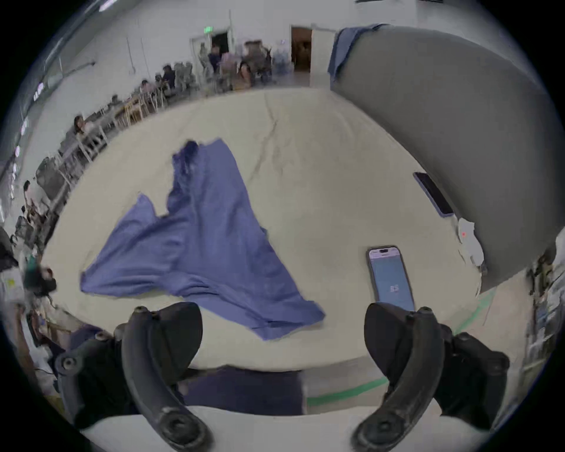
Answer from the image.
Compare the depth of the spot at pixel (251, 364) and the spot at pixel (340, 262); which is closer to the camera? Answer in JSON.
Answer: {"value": "spot at pixel (251, 364)"}
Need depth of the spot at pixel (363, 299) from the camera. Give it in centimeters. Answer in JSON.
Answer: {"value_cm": 22.8}
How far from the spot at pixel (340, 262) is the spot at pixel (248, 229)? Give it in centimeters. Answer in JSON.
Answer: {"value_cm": 17.2}
